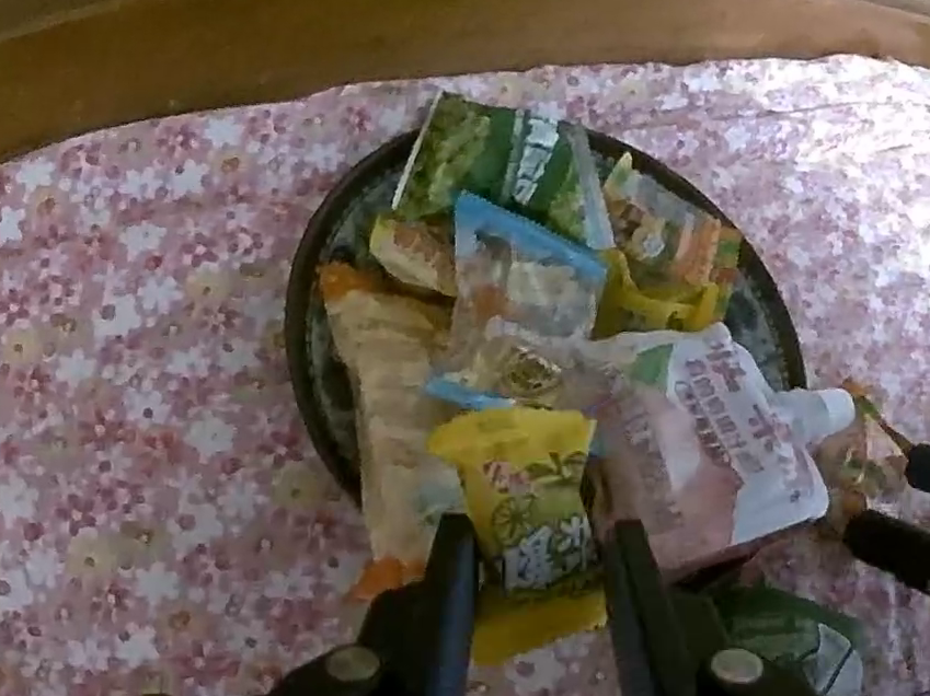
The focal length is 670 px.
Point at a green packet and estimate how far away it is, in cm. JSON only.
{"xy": [528, 162], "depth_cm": 19.5}
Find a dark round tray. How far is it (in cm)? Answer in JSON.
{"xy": [759, 321], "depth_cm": 24.0}
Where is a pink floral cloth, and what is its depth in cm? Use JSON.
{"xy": [4, 478], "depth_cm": 13.9}
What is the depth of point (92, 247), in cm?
16.5
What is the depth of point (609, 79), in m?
0.26
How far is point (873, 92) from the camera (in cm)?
33.3
